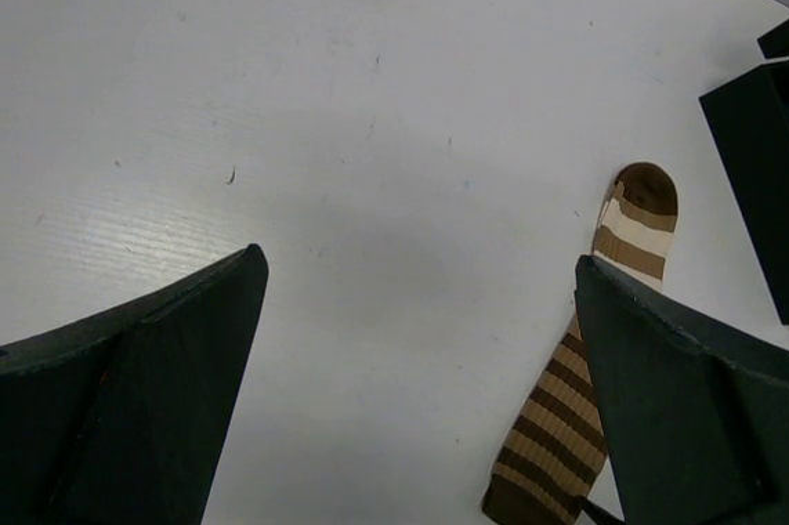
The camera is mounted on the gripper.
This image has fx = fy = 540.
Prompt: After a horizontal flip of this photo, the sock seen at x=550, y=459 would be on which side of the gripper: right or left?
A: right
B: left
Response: B

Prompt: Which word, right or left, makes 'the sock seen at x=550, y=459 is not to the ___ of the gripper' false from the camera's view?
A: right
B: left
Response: A

